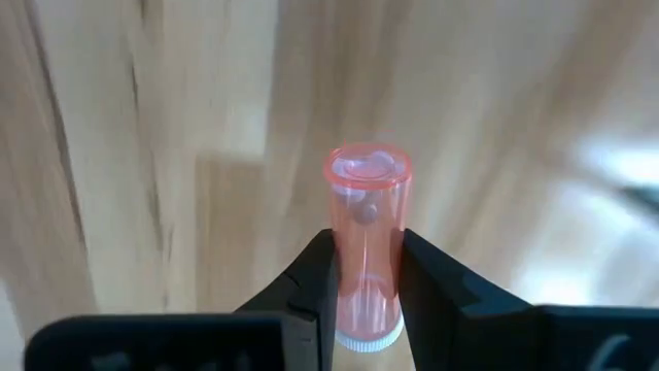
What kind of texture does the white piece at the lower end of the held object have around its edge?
fine ridges

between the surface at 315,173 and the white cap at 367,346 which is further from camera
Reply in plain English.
Seen from the camera, of the surface at 315,173 and the white cap at 367,346 the further one is the surface at 315,173.

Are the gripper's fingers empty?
No, they're holding something.

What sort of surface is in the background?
It is a light brown wooden surface with visible grain and planks.

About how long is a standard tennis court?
A standard tennis court is about 23.8 metres (78 feet) long.

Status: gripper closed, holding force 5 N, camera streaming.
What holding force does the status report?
5 N

